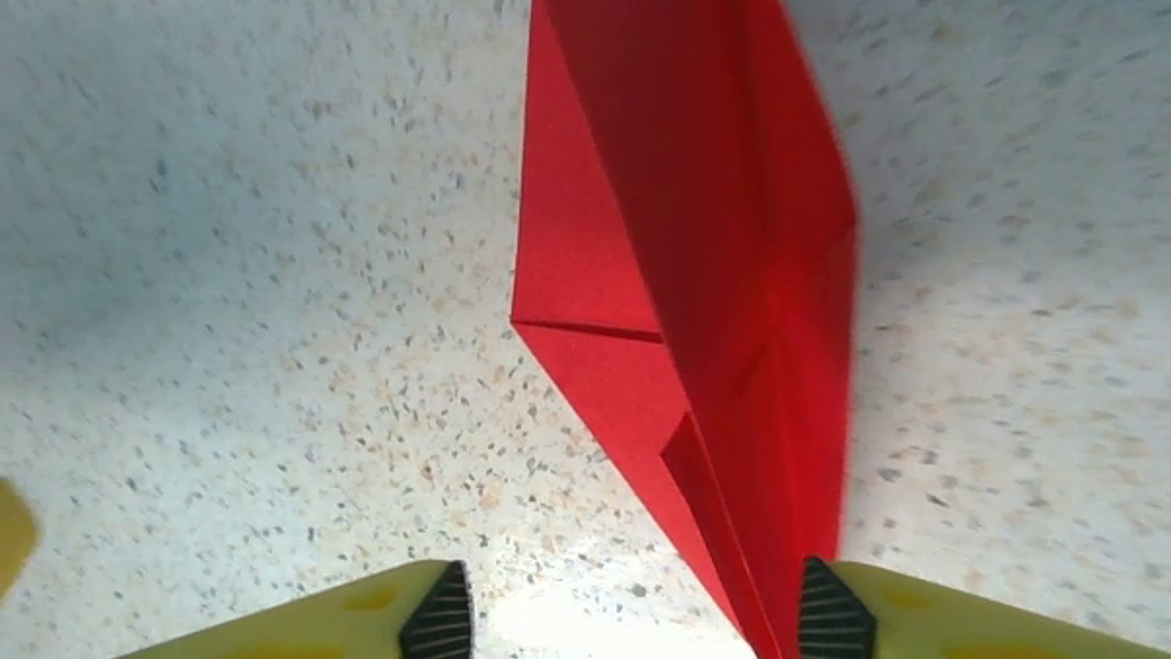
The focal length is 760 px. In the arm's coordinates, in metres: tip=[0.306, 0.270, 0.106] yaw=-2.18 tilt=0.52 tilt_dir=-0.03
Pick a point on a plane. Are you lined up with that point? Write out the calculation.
Plane: pixel (683, 232)
Going straight down, the gripper lands at: (735, 471)
Error right in the picture ≈ -0.009 m
Error up in the picture ≈ 0.050 m
Picture right, in the arm's axes = (cos(yaw), sin(yaw)) = (cos(-2.18), sin(-2.18)) = (-0.572, -0.820)
Picture up, in the arm's axes = (-sin(yaw), cos(yaw)) = (0.820, -0.572)
Move = error right × picture right + error up × picture up = -0.009 × (-0.572, -0.820) + 0.050 × (0.820, -0.572) = (0.046, -0.021) m
Target = tip + move = (0.306, 0.270) + (0.046, -0.021) = (0.352, 0.249) m
Distance to move = √(0.046² + (-0.021)²) = 0.051 m
Lined up (within 0.02 m)? 0.051 ≥ 0.02, so no
